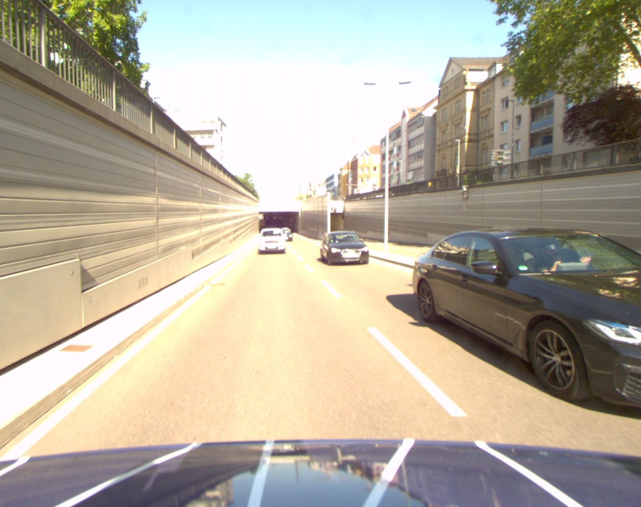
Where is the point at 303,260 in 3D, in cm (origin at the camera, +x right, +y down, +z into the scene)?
(-106, 33, 2129)

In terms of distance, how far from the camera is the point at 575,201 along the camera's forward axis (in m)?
20.8

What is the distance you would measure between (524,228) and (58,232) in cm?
2461

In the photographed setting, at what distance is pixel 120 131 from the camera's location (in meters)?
6.64

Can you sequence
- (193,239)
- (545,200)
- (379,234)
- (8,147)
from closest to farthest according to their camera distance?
(8,147), (193,239), (545,200), (379,234)

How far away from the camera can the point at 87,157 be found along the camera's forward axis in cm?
569

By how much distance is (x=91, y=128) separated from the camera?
18.7 ft

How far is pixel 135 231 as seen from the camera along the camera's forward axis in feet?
25.5

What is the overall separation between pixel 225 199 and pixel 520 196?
16888 mm

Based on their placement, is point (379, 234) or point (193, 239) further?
point (379, 234)

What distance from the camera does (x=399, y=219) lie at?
4754 centimetres

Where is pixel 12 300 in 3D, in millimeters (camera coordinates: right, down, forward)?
(-3242, 491, 3949)

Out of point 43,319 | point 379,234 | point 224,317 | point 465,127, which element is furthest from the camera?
point 465,127

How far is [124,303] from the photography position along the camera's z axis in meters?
7.14

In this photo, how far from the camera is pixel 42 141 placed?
4514 mm

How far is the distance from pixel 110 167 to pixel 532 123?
51242mm

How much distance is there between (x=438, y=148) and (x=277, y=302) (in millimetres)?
66799

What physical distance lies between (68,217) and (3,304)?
1716 millimetres

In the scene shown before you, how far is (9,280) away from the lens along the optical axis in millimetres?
3957

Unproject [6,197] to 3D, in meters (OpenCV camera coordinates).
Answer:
(-3.31, -0.58, 3.90)

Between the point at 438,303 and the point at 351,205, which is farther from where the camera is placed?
the point at 351,205

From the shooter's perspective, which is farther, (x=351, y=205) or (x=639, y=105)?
(x=351, y=205)

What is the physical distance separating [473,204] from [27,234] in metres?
29.8
